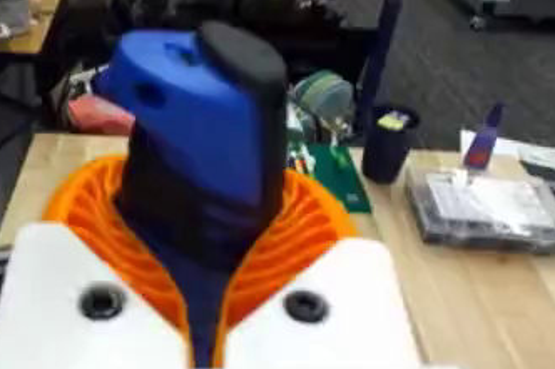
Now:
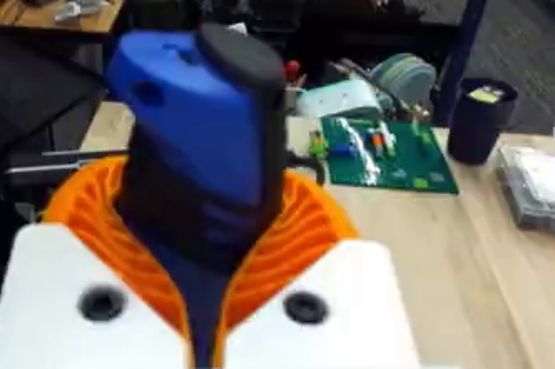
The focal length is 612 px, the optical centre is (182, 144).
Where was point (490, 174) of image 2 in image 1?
[400, 193]
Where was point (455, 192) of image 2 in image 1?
[368, 211]
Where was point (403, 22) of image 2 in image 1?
[325, 27]
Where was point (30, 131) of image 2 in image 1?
out of view
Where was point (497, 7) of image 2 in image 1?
[411, 6]
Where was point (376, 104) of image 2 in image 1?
[298, 125]
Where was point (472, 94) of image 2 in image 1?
[381, 120]
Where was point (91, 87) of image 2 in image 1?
[23, 120]
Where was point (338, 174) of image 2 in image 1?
hidden
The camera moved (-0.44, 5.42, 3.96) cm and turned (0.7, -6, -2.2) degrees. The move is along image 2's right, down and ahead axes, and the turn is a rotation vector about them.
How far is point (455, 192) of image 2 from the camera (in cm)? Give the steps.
Same point in image 1: (368, 211)
Lens distortion: small
Without the rotation = (368, 211) rotated by (-0.7, 6, 2.2) degrees = (438, 230)
Parallax in y = 230 - 192 = 38 px
Pixels from centre = 230 - 144 = 86 px
Depth = (focal length × move down - pixels from centre × move ahead) / parallax = (612 × 5.42 - 86 × 3.96) / 38 = (3317.04 - 340.56) / 38 = 2976.48 / 38 = 78.3 cm
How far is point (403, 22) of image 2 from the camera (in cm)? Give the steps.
Same point in image 1: (325, 27)
Lens distortion: small
Without the rotation = (325, 27) rotated by (-0.7, 6, 2.2) degrees = (399, 38)
Parallax in y = 38 - 22 = 16 px
Pixels from centre = 38 - 144 = -106 px
Depth = (focal length × move down - pixels from centre × move ahead) / parallax = (612 × 5.42 - (-106) × 3.96) / 16 = (3317.04 - (-419.76)) / 16 = 3736.8 / 16 = 233.6 cm
